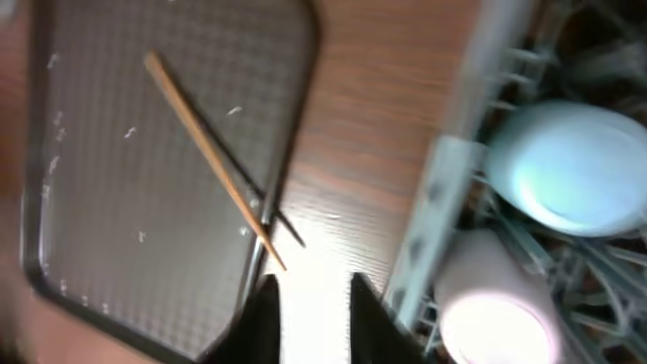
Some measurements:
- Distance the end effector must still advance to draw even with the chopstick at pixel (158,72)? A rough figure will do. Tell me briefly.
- 26 centimetres more.
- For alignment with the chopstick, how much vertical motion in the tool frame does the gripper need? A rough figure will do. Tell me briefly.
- I'd say 4 centimetres up.
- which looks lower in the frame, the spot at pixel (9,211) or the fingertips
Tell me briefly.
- In the frame, the fingertips appear lower than the spot at pixel (9,211).
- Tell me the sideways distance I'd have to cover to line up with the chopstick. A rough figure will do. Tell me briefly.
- Should be 16 centimetres left.
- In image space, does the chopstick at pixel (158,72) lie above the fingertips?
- Yes.
